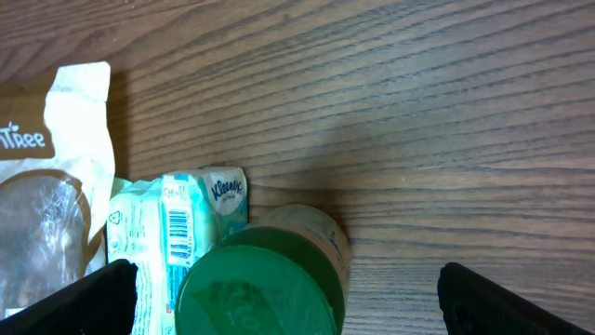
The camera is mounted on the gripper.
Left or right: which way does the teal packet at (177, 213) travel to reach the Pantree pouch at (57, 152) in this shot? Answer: Left
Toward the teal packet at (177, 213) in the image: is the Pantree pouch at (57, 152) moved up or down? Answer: Down
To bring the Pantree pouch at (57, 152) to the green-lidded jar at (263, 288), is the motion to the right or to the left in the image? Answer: Right
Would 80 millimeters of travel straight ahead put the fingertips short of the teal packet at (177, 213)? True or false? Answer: False
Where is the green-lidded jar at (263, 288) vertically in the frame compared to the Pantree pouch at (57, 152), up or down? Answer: Down
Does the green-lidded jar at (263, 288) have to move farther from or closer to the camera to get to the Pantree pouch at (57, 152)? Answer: Farther
